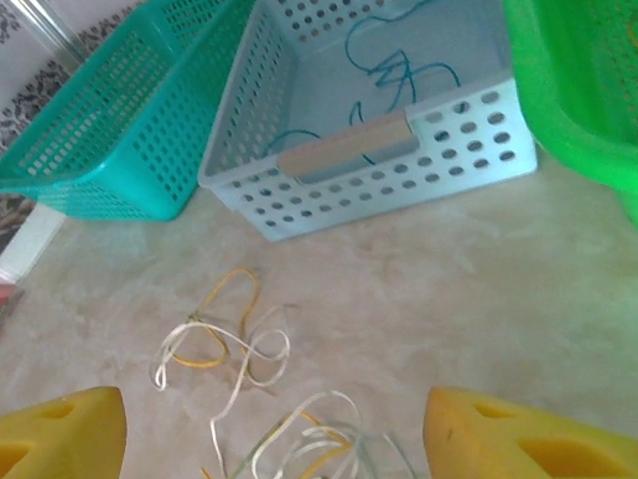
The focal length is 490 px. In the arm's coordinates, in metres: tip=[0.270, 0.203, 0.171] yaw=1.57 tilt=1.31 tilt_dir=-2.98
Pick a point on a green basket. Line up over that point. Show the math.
Green basket: at (570, 124)
Spot straight below the gripper: below the picture
Offset right in the picture: about 0.093 m
Offset up in the picture: about 0.115 m
Picture right, in the arm's axes = (cos(yaw), sin(yaw)) = (cos(1.57), sin(1.57)) = (0.001, 1.000)
Picture up, in the arm's axes = (-sin(yaw), cos(yaw)) = (-1.000, 0.001)
Move = offset right * picture right + offset up * picture up = 0.093 * (0.001, 1.000) + 0.115 * (-1.000, 0.001) = (-0.115, 0.093) m
Goal = tip + move = (0.270, 0.203) + (-0.115, 0.093) = (0.155, 0.296) m
Length of the move = sqrt((-0.115)^2 + 0.093^2) = 0.148 m
Lined up before moving (within 0.02 m)? 0.148 >= 0.02, so no
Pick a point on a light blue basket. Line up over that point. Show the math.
Light blue basket: at (372, 179)
Spot straight below the gripper: below the picture
Offset right in the picture: about 0.003 m
Offset up in the picture: about 0.201 m
Picture right, in the arm's axes = (cos(yaw), sin(yaw)) = (cos(1.57), sin(1.57)) = (0.001, 1.000)
Picture up, in the arm's axes = (-sin(yaw), cos(yaw)) = (-1.000, 0.001)
Move = offset right * picture right + offset up * picture up = 0.003 * (0.001, 1.000) + 0.201 * (-1.000, 0.001) = (-0.201, 0.003) m
Goal = tip + move = (0.270, 0.203) + (-0.201, 0.003) = (0.069, 0.206) m
Length of the move = sqrt((-0.201)^2 + 0.003^2) = 0.201 m
Lined up before moving (within 0.02 m)? 0.201 >= 0.02, so no
